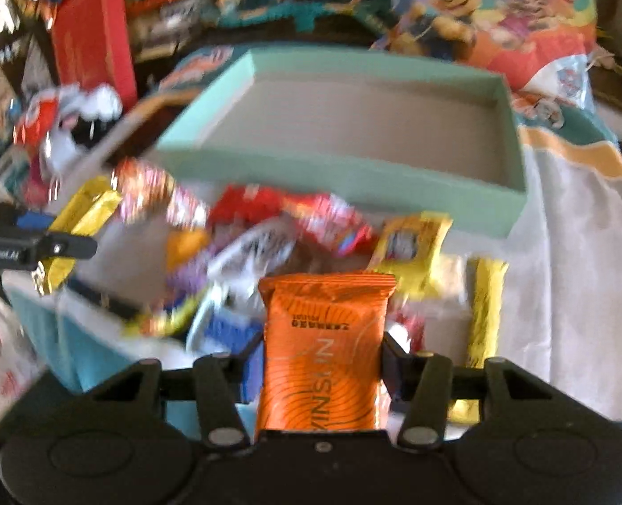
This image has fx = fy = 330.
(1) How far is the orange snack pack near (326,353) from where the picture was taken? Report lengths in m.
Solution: Looks like 0.12 m.
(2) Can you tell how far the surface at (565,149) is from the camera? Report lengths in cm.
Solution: About 33 cm from the camera.
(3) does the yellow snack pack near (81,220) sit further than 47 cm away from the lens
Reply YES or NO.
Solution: NO.
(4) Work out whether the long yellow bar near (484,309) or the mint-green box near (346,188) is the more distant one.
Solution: That's the mint-green box.
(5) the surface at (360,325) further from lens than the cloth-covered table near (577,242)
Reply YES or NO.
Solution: NO.
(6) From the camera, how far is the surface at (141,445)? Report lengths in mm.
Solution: Its depth is about 48 mm.
